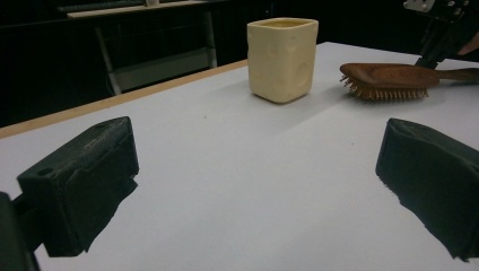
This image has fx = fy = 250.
Input: Determine the physical width of the cup at (281, 36). Use inches. Spell it out.
Output: Four inches.
